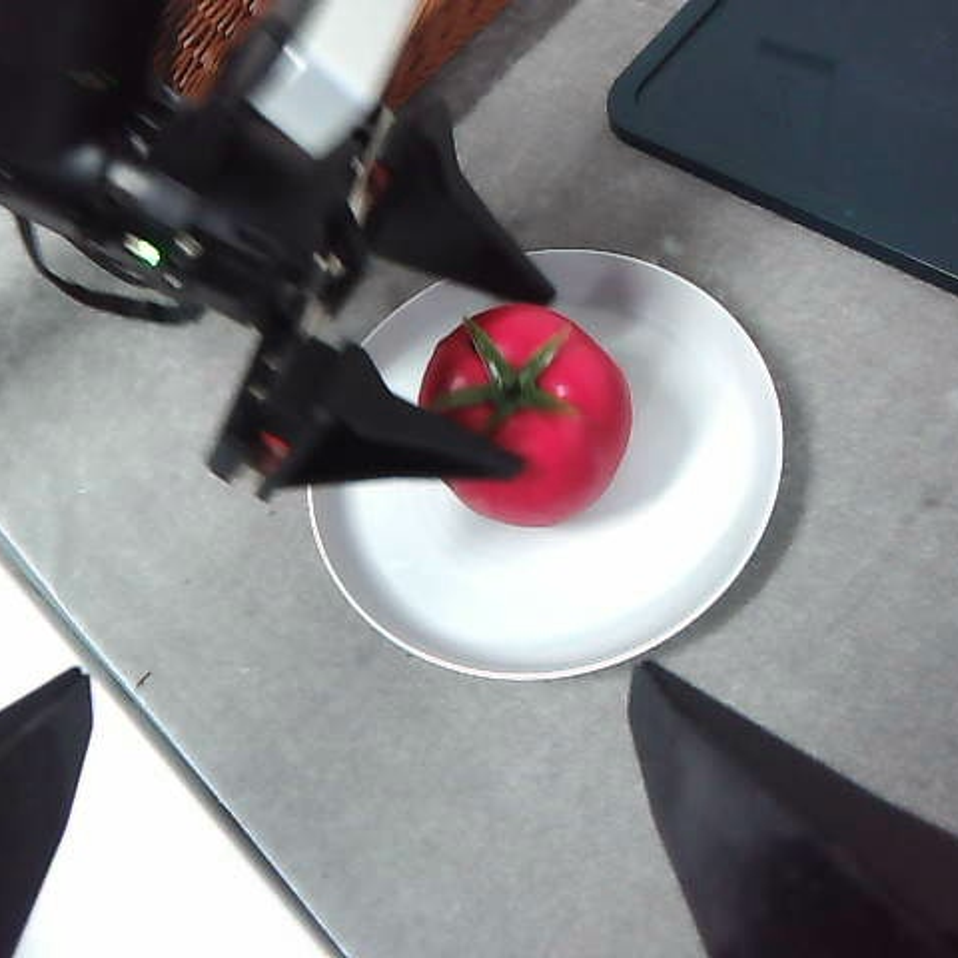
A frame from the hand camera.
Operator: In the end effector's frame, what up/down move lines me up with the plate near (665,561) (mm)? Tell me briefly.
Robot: Move the gripper 78 mm down.
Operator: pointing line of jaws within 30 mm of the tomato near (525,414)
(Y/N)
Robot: N
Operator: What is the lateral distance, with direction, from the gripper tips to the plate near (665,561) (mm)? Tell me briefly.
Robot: 112 mm to the right.
